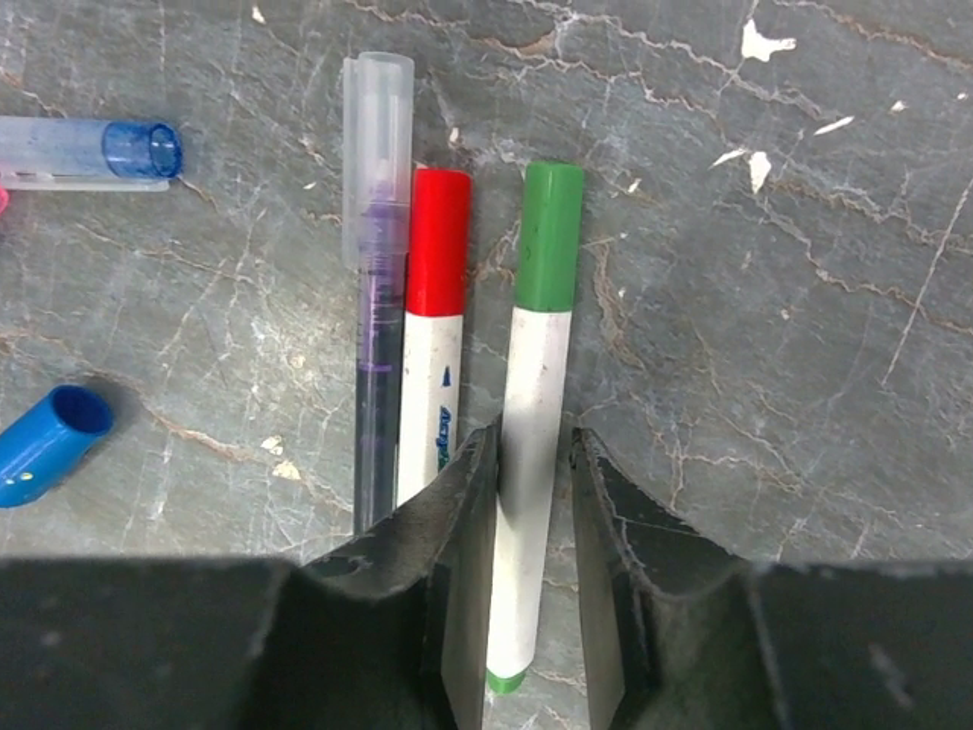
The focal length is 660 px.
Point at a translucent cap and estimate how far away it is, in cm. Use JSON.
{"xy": [377, 72], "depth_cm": 13.1}
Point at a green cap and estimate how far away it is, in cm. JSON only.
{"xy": [552, 181], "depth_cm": 13.1}
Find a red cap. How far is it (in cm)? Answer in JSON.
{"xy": [440, 186], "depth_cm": 13.4}
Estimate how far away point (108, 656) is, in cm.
3.1
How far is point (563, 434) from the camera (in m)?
0.152
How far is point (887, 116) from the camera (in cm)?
13.5
